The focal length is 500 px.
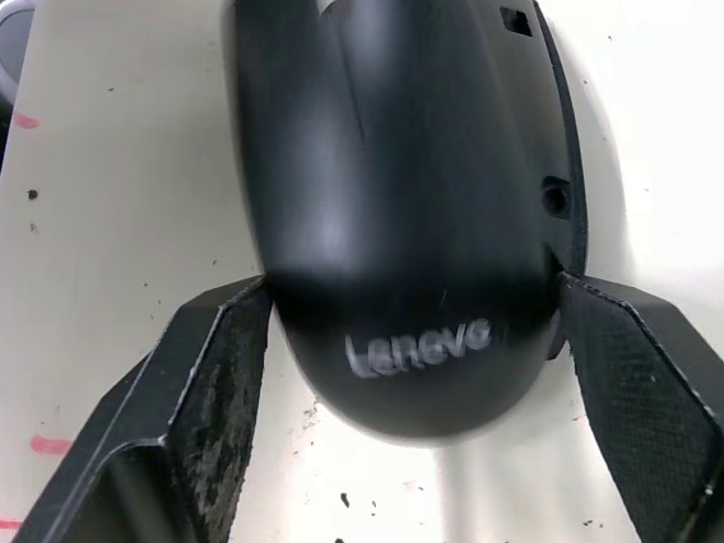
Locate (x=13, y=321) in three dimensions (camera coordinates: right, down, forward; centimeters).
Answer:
(-9.8, 1.4, 14.0)

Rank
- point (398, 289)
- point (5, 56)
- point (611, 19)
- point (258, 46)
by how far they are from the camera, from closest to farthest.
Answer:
point (398, 289) → point (258, 46) → point (611, 19) → point (5, 56)

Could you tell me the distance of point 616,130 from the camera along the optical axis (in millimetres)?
128

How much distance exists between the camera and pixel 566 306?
0.096m

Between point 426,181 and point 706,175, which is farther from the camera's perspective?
point 706,175

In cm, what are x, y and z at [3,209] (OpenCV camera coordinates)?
(-10.6, -1.8, 14.7)

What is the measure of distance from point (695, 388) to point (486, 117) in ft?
0.197

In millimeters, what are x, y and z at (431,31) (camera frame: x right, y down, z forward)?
(14, -48, 98)

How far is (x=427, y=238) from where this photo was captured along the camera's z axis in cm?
8.9

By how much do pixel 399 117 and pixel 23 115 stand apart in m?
0.127

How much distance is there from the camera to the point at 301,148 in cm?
10.1

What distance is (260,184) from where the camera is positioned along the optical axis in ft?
0.350

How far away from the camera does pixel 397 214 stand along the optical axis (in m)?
0.091

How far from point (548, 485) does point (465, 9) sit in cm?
10.6

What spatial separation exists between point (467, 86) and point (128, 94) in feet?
0.344

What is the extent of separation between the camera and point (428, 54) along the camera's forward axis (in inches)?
3.83

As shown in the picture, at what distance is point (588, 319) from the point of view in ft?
0.285

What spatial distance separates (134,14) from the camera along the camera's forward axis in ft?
0.503

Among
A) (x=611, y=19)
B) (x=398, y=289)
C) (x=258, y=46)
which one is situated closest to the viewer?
(x=398, y=289)

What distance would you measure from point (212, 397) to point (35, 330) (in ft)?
0.327

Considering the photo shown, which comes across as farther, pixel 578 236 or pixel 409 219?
pixel 578 236

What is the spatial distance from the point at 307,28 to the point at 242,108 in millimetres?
23

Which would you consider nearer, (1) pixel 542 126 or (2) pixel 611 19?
(1) pixel 542 126
